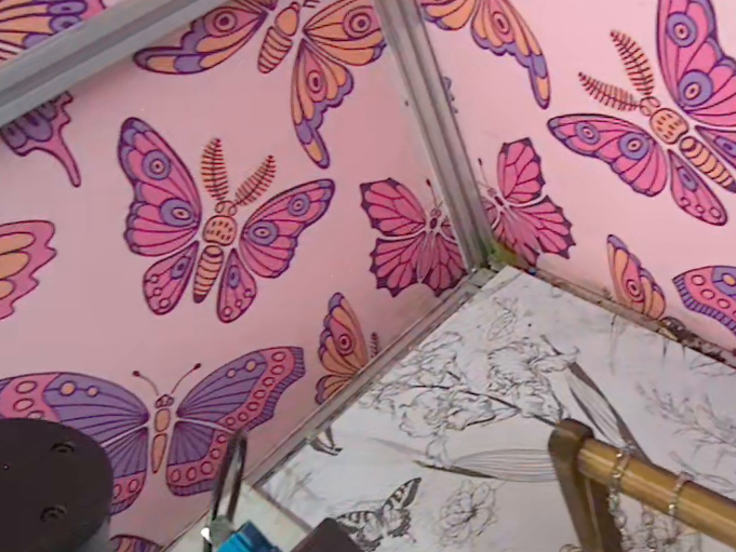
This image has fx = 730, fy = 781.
how much further is the surface at (373, 299) than the surface at (596, 103) from the cam
Answer in cm. 24
Please identify which of the surface at (26, 266) and the surface at (719, 463) is nearest the camera. surface at (719, 463)
Between the surface at (76, 55) and the surface at (21, 535), what's closest to the camera? surface at (21, 535)
Tell me the distance between the surface at (21, 535) and the surface at (76, 55). Answer in cm. 48
